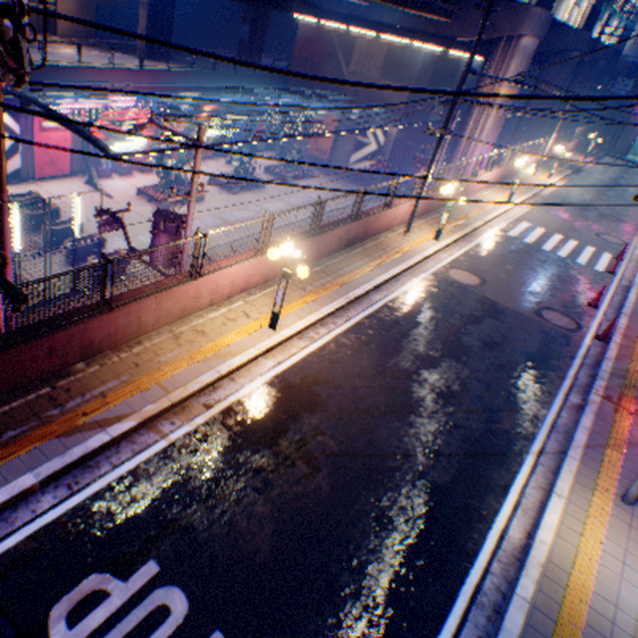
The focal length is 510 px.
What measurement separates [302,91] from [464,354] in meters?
35.9

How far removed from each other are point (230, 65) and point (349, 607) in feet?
183

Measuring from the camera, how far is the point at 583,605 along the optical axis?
866 cm

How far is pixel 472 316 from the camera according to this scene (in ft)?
54.4

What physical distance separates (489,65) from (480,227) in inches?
459

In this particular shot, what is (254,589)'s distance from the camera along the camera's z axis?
7.42 m

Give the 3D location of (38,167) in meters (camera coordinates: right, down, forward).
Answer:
(-18.09, -9.80, 30.08)

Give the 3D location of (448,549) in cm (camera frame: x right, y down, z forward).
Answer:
(205, 378, 902)

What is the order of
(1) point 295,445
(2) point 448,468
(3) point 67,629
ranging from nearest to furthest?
(3) point 67,629 → (1) point 295,445 → (2) point 448,468

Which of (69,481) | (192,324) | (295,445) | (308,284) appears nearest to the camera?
(69,481)

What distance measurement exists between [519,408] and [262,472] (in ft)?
22.7

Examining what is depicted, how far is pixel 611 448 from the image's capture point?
12304 millimetres

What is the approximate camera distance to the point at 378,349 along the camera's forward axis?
1356cm

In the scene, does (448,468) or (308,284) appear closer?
(448,468)

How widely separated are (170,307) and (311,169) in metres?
39.6

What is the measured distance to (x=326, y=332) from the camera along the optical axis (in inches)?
534

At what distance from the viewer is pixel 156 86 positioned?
114ft

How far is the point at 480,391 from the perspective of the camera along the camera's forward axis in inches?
520

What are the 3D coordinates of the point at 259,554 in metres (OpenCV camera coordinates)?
(-0.95, 3.55, 7.88)

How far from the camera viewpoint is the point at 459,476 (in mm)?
10526

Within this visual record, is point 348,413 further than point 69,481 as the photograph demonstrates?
Yes

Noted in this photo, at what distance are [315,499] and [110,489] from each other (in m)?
3.45

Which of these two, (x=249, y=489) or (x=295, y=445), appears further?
(x=295, y=445)
